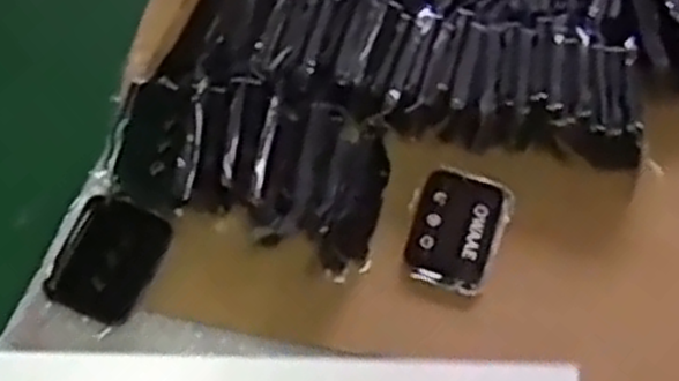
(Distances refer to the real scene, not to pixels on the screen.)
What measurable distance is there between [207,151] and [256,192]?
1.76 inches

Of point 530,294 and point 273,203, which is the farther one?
point 530,294

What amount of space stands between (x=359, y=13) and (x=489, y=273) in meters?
0.217

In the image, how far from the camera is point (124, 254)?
64.6 centimetres

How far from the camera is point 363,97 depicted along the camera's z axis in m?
0.672

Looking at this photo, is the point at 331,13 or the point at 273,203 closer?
the point at 273,203

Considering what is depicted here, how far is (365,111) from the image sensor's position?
675 mm

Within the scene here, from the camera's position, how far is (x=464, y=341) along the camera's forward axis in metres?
0.688

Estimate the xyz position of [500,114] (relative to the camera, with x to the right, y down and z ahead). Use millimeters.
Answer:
(119, -56, 686)

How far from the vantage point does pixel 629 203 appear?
709 millimetres

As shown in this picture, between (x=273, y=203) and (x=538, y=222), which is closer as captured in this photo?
(x=273, y=203)

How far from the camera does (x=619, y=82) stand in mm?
684

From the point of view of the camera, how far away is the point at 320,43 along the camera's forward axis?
683mm

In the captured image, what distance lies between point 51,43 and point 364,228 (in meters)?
0.363

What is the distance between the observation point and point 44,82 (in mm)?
838

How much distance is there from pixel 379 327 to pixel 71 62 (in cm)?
38.0

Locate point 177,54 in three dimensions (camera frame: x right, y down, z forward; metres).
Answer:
(-0.120, -0.100, 0.685)

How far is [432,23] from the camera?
0.703 metres

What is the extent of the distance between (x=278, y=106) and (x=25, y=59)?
304mm

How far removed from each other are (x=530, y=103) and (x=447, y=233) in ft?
0.372

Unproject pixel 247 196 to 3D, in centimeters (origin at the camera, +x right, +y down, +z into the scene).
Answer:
(-6.3, 0.4, 63.7)
